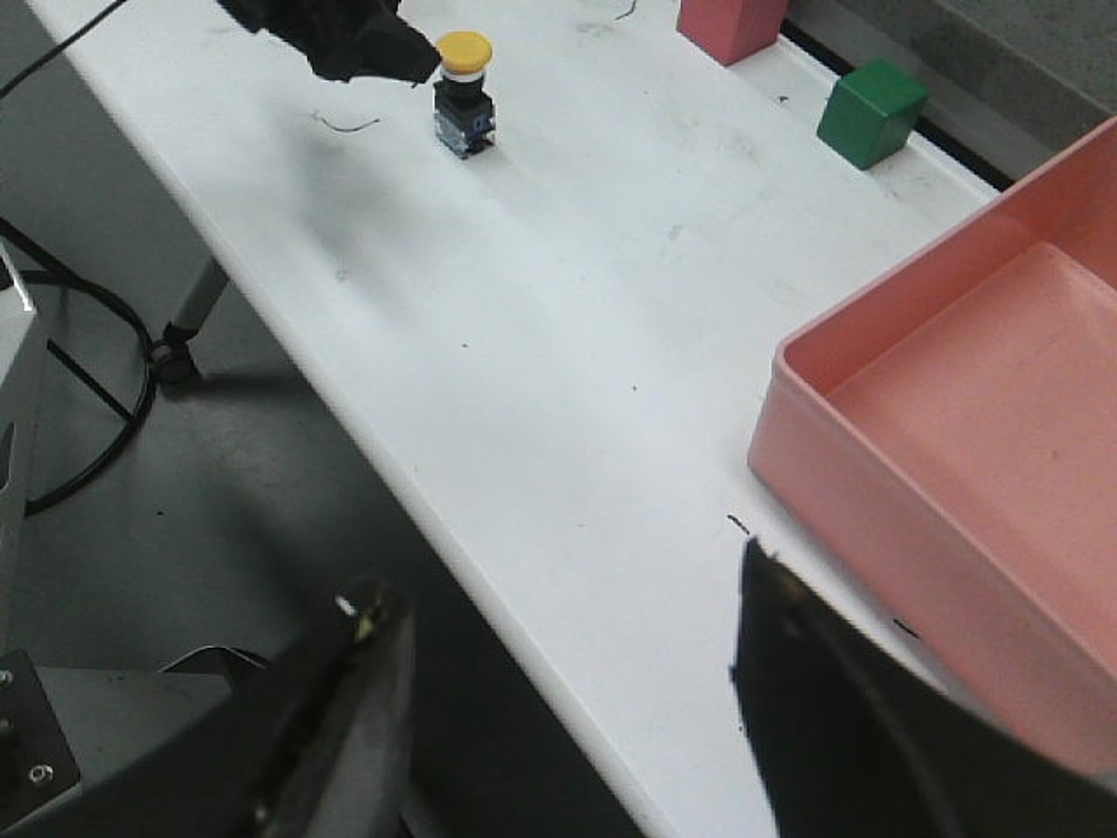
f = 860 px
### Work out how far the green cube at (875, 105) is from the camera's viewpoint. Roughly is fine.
about 59cm

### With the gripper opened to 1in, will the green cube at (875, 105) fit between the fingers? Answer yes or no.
no

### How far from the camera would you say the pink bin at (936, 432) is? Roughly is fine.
about 50cm

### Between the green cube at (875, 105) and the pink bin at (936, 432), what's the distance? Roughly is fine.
about 24cm

